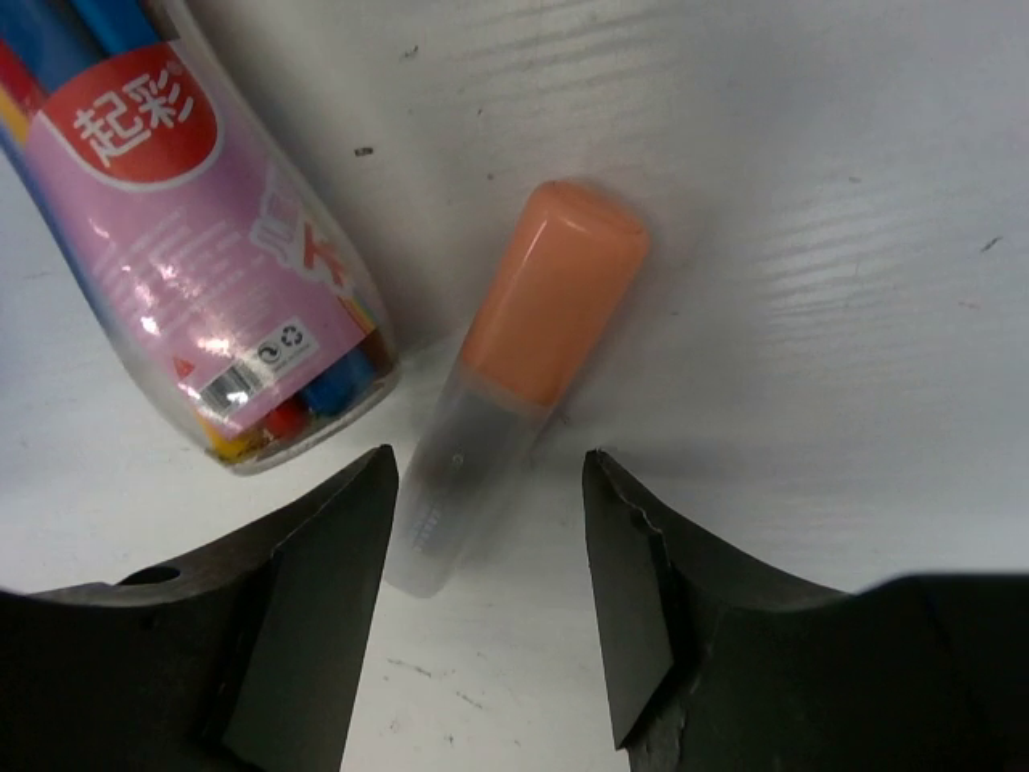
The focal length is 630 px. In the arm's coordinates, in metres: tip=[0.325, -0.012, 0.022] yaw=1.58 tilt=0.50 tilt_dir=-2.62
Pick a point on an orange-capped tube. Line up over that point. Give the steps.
Orange-capped tube: at (515, 370)
Spot straight below the gripper: (488, 465)
Gap right in the image ≈ 0.009 m
Gap up in the image ≈ 0.030 m
Image right, in the arm's axes = (cos(yaw), sin(yaw)) = (cos(1.58), sin(1.58)) = (-0.009, 1.000)
Image up, in the arm's axes = (-sin(yaw), cos(yaw)) = (-1.000, -0.009)
Move = gap right * image right + gap up * image up = 0.009 * (-0.009, 1.000) + 0.030 * (-1.000, -0.009) = (-0.030, 0.009) m
Goal = tip + move = (0.325, -0.012) + (-0.030, 0.009) = (0.295, -0.003) m
Distance to move = sqrt((-0.030)^2 + 0.009^2) = 0.031 m
Already lined up (within 0.02 m)? 0.031 >= 0.02, so no
